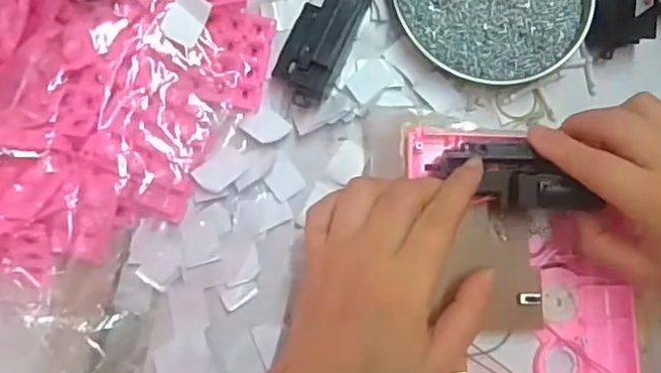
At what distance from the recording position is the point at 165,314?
1.273 feet

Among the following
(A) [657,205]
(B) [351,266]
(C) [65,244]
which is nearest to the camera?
(A) [657,205]

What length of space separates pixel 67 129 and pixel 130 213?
0.059 metres

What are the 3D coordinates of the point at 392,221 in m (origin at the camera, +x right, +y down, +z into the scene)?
(0.033, 0.017, 0.310)

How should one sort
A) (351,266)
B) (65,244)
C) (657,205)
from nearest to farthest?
(657,205), (351,266), (65,244)

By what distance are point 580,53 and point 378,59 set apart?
0.470 feet

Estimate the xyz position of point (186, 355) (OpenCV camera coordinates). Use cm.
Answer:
(-7.9, 9.6, 38.6)

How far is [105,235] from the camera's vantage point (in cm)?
37.4

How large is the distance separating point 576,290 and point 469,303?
0.080 metres

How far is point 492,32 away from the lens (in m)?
0.384

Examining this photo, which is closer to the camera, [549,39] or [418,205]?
[418,205]

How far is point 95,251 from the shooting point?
372mm

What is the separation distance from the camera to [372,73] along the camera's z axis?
1.286 ft

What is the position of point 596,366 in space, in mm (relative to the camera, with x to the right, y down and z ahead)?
(153, 103, 338)

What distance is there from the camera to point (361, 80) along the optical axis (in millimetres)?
390

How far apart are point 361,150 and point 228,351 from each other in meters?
0.143

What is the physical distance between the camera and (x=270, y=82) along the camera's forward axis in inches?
15.52

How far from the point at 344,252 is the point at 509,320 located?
10.9cm

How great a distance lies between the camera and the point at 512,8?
1.249ft

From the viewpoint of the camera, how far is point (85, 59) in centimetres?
36.3

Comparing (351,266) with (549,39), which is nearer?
(351,266)

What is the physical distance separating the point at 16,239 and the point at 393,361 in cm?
20.2
